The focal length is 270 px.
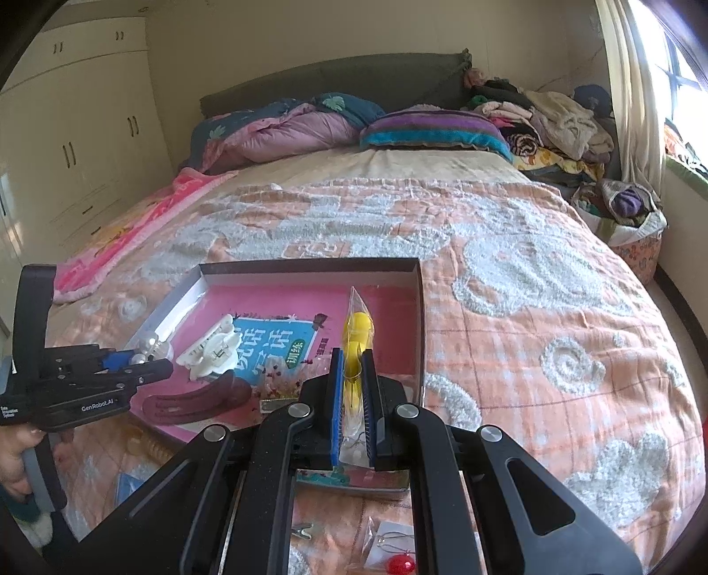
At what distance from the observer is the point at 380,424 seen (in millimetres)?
73

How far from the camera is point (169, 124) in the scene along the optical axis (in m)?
1.91

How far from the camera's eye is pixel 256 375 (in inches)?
8.90

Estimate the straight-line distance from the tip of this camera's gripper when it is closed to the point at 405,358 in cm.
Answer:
10.6

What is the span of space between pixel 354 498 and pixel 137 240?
2.771ft

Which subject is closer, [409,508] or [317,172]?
[409,508]

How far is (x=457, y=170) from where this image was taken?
2.251 feet

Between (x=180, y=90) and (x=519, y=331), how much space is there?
3.05 m

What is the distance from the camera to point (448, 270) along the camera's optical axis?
0.32m

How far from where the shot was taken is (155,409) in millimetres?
181

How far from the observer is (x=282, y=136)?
1092mm

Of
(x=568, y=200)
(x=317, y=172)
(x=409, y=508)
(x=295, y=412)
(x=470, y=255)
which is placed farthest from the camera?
(x=568, y=200)

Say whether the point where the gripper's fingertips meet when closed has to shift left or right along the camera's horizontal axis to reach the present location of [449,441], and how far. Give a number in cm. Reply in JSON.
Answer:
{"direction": "right", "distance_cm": 2.4}

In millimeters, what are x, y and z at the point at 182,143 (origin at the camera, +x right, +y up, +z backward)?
(-1713, 1481, -2055)

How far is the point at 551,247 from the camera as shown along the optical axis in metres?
0.33

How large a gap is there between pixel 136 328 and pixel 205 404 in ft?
0.72

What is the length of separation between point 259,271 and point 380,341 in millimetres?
180

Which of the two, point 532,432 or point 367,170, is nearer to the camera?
point 532,432

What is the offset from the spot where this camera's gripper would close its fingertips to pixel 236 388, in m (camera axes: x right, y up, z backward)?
(-0.096, -0.044, -0.069)

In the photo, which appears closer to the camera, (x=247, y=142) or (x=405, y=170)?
(x=405, y=170)

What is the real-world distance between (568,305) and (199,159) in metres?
1.51

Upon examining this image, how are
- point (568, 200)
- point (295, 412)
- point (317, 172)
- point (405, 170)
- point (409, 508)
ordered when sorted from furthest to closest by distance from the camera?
point (568, 200), point (317, 172), point (405, 170), point (409, 508), point (295, 412)

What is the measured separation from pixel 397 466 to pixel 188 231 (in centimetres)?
66.8

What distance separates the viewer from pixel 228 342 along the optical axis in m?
0.23

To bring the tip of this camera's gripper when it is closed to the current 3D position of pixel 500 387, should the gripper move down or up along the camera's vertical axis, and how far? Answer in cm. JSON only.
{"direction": "down", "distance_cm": 4.1}

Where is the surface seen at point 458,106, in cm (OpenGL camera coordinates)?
(72.2, 124.7, -143.7)

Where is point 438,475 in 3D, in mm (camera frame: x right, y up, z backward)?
(19, -41, -48)
